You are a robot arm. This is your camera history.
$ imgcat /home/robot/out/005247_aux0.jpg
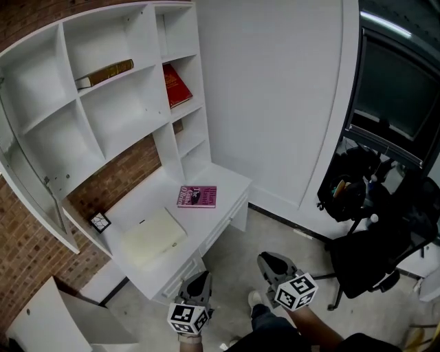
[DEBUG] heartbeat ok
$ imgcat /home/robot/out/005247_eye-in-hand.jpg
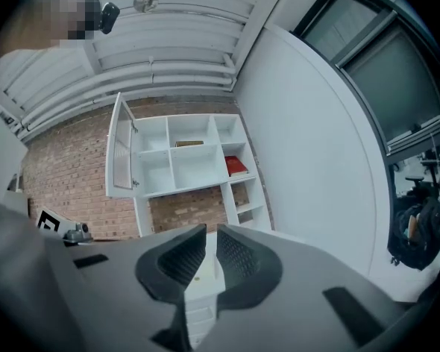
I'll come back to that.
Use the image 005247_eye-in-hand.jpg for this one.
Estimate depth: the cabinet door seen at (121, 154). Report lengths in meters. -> Around 0.524 metres.
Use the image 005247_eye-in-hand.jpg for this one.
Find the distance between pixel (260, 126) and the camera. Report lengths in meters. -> Around 1.206 metres.
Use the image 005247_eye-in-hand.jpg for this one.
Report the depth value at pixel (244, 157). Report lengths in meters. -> Around 1.081 metres.
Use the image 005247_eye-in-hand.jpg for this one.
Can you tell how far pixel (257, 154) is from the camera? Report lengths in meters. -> Around 1.373 metres.
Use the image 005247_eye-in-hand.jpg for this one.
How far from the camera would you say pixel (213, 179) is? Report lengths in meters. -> Around 1.094 metres.
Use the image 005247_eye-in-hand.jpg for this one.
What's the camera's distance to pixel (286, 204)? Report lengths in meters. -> Around 1.047 metres.
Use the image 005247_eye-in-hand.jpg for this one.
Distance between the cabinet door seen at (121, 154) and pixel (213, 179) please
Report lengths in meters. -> Around 0.786 metres.
